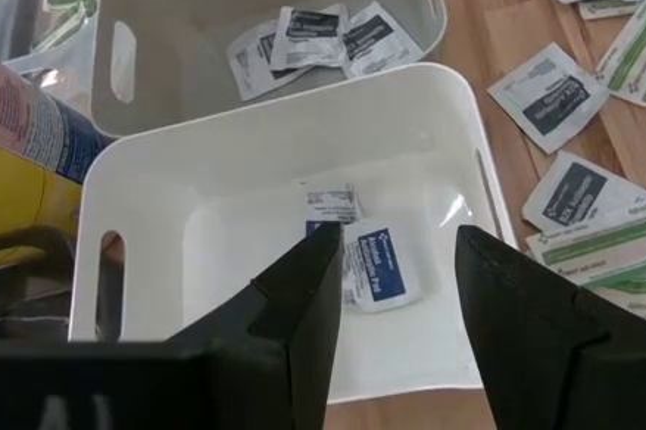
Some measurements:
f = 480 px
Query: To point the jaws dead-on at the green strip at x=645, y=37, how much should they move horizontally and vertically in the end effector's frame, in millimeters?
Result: The gripper should go 158 mm right and 33 mm up.
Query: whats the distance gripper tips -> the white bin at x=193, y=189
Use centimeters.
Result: About 21.4 cm straight-line.
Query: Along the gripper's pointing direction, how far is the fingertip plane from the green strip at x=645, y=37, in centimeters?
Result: That'd be 19.9 cm.
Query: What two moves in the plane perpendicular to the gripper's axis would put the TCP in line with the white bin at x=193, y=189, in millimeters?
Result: The sideways and vertical offset from the gripper's axis to the white bin at x=193, y=189 is 115 mm left and 55 mm down.
